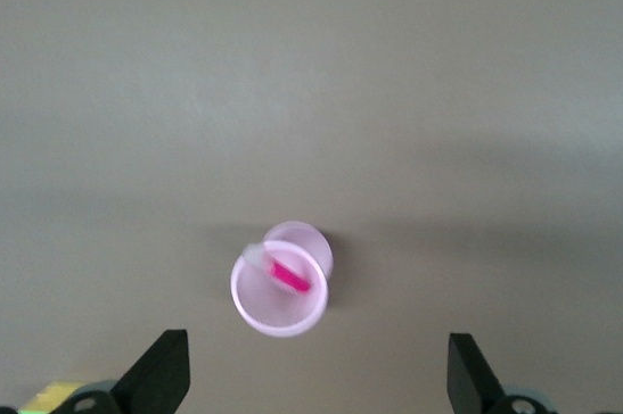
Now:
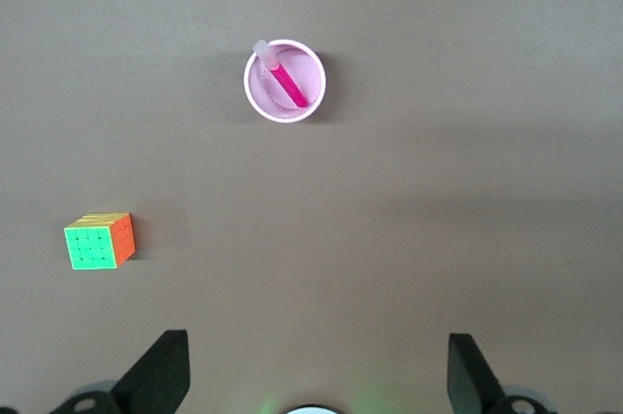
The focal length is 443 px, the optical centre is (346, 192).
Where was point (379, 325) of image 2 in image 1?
out of view
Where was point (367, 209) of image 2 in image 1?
[370, 407]
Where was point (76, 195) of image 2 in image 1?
[43, 360]
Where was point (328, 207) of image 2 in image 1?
[325, 400]
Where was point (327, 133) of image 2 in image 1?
[329, 319]
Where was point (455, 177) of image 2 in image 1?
hidden
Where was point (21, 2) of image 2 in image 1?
[10, 159]
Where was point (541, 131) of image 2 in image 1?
[582, 335]
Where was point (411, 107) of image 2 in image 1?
[428, 298]
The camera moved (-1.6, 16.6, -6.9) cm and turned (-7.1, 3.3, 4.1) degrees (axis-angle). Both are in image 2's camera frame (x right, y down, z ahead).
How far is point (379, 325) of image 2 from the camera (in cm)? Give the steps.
Same point in image 1: out of view, so can't triangulate
Depth ≈ 68.0 cm
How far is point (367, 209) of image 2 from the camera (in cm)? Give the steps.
Same point in image 1: (370, 407)
Lens distortion: small
Without the rotation = (370, 407) rotated by (7.1, -3.3, -4.1) degrees = (357, 341)
Disparity in y = 341 − 209 = 132 px
Pixels from centre = 341 − 192 = 149 px
Depth = (focal length × move down − pixels from centre × move ahead) / disparity = (443 × 16.6 − 149 × (-6.9)) / 132 = (7353.8 − (-1028.1)) / 132 = 8381.9 / 132 = 63.5 cm
